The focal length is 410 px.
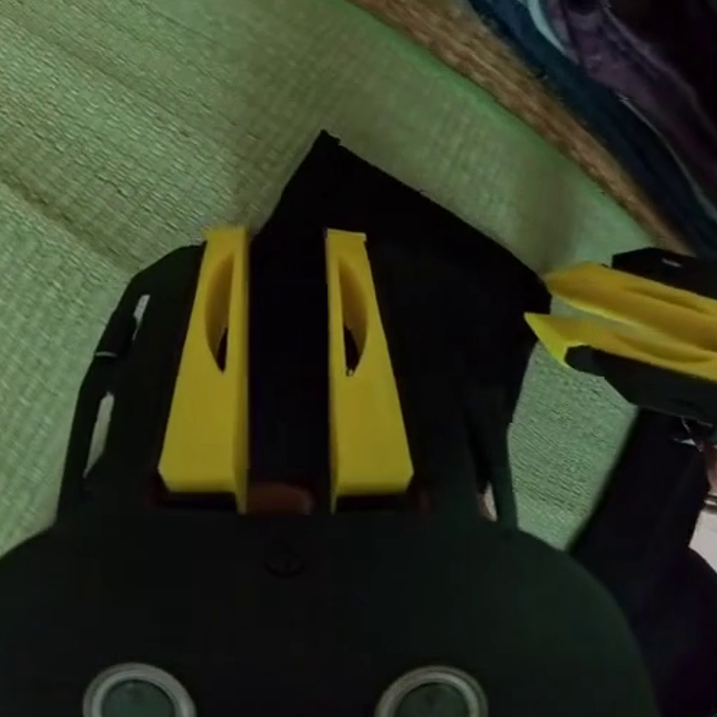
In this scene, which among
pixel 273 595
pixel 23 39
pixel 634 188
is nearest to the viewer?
pixel 273 595

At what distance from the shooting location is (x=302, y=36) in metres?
0.188

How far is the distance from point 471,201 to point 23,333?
0.257 meters

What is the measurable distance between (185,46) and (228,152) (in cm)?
7.4

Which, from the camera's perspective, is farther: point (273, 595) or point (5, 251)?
point (5, 251)

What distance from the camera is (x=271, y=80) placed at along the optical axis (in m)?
0.184

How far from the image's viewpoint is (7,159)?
0.139 meters

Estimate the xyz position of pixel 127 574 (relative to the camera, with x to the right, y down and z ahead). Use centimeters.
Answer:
(-3.1, 3.3, 4.9)

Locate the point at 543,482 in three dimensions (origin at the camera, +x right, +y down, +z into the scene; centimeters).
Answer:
(12.1, 8.5, 25.6)

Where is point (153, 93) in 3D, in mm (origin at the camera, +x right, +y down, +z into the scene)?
(-107, -136, 163)

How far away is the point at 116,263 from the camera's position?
166mm

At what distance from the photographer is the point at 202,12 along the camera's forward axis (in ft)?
0.544

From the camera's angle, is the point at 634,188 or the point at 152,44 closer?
the point at 152,44

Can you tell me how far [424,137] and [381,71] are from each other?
1.99 inches

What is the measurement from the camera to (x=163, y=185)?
0.170 metres

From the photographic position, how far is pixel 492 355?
0.792 feet

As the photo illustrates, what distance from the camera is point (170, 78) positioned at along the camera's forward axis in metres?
0.165

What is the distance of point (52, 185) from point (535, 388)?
11.72 inches

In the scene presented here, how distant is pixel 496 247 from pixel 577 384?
4.39 inches

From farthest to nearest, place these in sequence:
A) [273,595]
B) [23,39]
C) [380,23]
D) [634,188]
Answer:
[634,188], [380,23], [23,39], [273,595]

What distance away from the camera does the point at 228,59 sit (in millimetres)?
175

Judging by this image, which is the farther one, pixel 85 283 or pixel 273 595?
pixel 85 283
